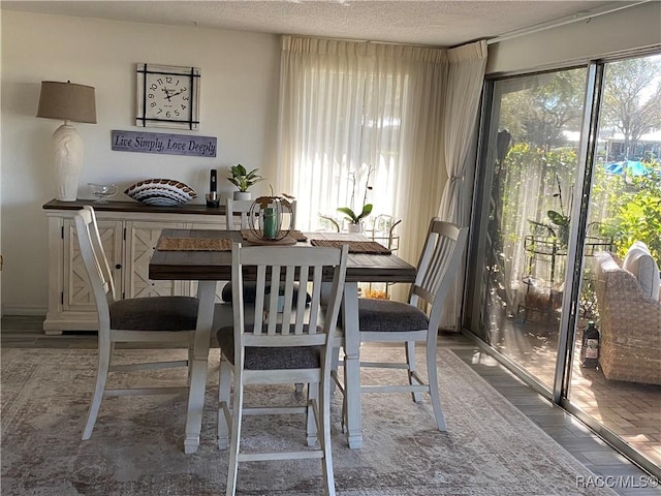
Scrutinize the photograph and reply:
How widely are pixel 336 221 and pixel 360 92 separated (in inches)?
39.7

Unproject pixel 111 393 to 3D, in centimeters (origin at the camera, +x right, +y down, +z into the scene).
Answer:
(-101, 67, 306)

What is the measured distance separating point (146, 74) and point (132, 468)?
10.0 ft

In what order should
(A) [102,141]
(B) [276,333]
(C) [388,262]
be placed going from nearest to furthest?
(B) [276,333]
(C) [388,262]
(A) [102,141]

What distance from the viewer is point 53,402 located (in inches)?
135

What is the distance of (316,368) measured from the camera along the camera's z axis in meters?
2.71

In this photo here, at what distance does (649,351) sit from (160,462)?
2324mm

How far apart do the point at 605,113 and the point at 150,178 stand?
318cm

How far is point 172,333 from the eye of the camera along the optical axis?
10.0 ft

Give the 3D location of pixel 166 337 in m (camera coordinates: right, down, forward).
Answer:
(-0.75, 0.41, 3.05)

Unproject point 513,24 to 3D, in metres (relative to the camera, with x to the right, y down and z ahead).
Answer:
(1.13, -1.38, 4.11)

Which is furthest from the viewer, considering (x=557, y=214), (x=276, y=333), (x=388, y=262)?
(x=557, y=214)

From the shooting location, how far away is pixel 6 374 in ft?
12.4

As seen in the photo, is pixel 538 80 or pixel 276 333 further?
pixel 538 80

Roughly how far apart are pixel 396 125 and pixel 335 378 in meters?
2.50

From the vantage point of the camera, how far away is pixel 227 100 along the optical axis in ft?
16.5

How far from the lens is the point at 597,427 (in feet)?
11.3

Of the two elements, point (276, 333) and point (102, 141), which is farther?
point (102, 141)

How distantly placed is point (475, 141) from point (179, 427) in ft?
9.92

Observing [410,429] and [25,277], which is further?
[25,277]

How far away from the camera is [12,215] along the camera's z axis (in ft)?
16.2

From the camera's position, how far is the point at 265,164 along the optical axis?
5.15 metres

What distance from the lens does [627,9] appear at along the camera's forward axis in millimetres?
3301
